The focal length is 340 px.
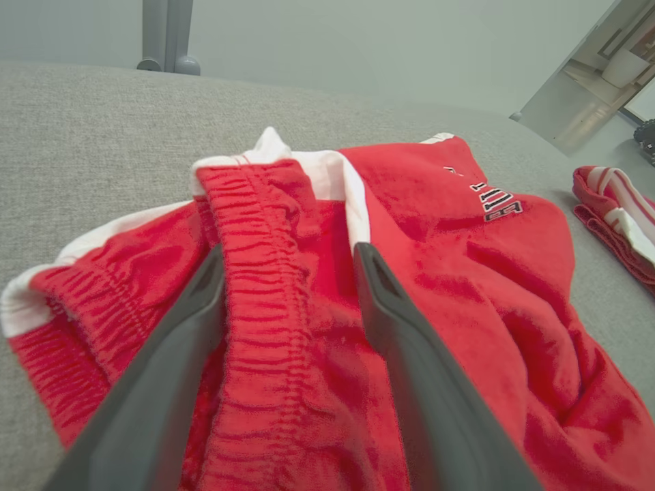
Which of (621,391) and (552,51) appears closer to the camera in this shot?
(621,391)

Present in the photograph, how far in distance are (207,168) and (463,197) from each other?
0.150m

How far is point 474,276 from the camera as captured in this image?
166 mm

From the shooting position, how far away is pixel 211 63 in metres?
0.533

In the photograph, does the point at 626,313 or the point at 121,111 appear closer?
the point at 121,111

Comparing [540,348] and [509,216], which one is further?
[509,216]

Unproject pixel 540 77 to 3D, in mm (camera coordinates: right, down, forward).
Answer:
(578, -459, 950)

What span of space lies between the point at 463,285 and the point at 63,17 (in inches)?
21.97

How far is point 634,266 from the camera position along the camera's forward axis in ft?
1.011

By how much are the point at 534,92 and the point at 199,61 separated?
94.1cm

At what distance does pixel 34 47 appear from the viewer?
1.248 ft

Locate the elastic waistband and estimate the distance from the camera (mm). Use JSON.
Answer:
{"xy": [257, 226], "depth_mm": 99}

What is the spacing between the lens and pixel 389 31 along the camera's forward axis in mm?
643

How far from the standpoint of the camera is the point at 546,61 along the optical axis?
0.909 m

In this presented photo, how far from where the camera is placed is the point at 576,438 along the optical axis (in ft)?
0.454

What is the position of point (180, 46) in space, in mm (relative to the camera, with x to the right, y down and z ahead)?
(-230, -314, 485)

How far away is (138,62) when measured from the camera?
463mm

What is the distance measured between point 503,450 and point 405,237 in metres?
0.122
